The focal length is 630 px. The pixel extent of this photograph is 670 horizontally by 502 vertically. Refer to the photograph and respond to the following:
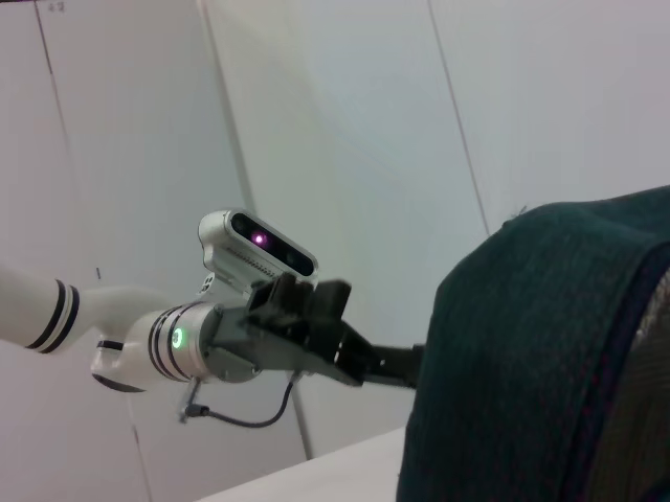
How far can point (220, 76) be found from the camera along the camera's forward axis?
4.862 ft

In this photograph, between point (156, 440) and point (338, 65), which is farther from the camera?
point (156, 440)

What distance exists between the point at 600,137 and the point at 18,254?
118.9 centimetres

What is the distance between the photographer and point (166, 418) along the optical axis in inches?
55.23

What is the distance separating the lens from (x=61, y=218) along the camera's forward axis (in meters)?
1.373

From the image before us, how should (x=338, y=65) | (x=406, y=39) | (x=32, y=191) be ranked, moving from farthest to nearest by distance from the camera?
(x=32, y=191)
(x=338, y=65)
(x=406, y=39)

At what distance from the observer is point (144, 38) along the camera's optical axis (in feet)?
4.766

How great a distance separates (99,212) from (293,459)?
707 mm

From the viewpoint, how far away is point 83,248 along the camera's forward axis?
1380 mm

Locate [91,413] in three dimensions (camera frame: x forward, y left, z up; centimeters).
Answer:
(136.5, 53.5, -34.3)

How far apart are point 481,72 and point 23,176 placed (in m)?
1.046

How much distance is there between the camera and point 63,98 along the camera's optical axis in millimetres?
1392

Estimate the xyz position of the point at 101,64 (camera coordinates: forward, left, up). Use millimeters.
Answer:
(1421, 535, 420)

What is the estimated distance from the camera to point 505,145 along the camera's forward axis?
0.717 metres

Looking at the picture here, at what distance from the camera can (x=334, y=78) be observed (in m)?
1.021

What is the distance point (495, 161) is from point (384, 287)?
33.9 cm

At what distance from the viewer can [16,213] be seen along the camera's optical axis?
1.349 metres

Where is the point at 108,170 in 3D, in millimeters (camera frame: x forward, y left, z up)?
(1405, 515, 181)

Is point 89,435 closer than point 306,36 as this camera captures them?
No

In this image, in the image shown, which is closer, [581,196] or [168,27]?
[581,196]

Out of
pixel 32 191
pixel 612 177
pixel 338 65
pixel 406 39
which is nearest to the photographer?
pixel 612 177

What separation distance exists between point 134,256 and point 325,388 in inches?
20.13

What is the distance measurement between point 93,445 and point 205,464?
24.1cm
